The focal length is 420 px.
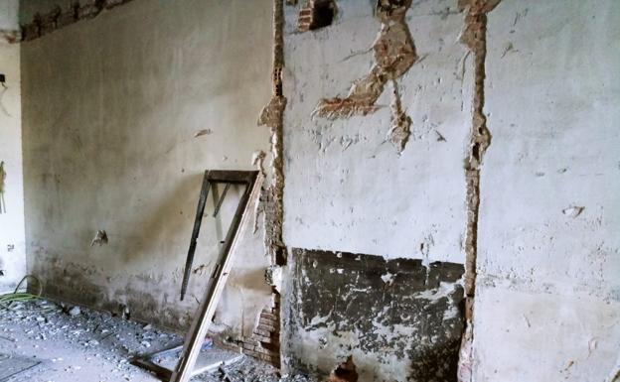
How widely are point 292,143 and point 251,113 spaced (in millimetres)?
384

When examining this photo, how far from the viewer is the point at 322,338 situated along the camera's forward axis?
2.49 meters

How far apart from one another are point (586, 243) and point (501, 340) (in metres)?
0.60

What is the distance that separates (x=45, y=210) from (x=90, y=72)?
1.53 m

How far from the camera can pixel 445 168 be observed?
6.82 ft

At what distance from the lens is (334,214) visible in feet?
7.93

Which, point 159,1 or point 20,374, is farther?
point 159,1

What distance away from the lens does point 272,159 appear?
2.65 m

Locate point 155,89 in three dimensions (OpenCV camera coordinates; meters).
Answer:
(-1.20, -0.79, 3.24)

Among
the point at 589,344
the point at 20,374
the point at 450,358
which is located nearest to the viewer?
the point at 589,344

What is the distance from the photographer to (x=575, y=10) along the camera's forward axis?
5.74 feet

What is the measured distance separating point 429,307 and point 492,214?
580 mm

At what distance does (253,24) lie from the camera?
8.86ft

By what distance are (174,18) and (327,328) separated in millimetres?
2473

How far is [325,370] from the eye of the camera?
8.15 ft

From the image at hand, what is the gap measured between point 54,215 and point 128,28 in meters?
2.02

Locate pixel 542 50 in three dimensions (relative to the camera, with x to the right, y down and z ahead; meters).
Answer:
(1.02, -0.62, 1.82)

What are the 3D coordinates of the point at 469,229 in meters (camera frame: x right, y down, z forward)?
(0.78, 0.19, 2.04)

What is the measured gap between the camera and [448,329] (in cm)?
212

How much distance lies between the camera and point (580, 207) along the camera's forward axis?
5.85 ft

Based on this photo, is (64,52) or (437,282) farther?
(64,52)

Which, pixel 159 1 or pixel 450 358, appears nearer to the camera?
pixel 450 358

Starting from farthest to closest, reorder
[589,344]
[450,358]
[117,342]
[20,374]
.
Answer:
[117,342] → [20,374] → [450,358] → [589,344]
